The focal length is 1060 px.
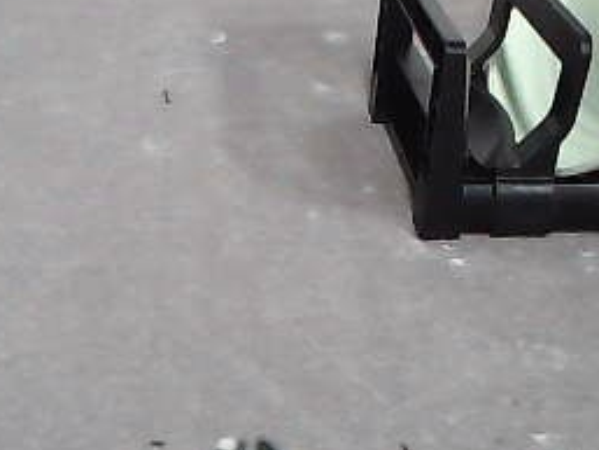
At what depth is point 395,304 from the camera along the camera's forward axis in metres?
0.368

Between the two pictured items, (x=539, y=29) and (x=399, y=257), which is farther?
(x=539, y=29)

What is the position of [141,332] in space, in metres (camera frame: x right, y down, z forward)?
(-0.052, 0.035, 0.345)

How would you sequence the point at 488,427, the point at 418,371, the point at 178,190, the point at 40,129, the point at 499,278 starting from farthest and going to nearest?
the point at 40,129 > the point at 178,190 > the point at 499,278 > the point at 418,371 > the point at 488,427

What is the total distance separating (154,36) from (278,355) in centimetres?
28.5

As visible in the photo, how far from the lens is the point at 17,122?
473 millimetres

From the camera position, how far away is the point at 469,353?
347 millimetres

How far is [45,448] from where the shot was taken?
0.294 m

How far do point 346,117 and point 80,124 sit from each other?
0.404 feet

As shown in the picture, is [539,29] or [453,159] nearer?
[453,159]

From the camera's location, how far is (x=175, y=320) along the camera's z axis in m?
0.351

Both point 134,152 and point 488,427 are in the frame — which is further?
point 134,152

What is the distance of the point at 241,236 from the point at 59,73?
17.5 centimetres

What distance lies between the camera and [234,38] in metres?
0.577

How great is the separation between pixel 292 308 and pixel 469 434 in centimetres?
7.9

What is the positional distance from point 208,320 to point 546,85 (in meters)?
0.201

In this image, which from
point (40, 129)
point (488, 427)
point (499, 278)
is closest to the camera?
point (488, 427)

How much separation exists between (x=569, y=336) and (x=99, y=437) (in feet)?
0.528

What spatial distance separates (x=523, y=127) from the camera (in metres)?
0.465

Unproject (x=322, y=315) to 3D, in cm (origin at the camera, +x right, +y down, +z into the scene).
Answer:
(0.8, 3.1, 36.0)

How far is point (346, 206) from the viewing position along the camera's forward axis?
0.426m

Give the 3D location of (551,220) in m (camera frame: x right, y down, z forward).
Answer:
(0.097, -0.002, 0.415)

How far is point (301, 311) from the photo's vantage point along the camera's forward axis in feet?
1.186
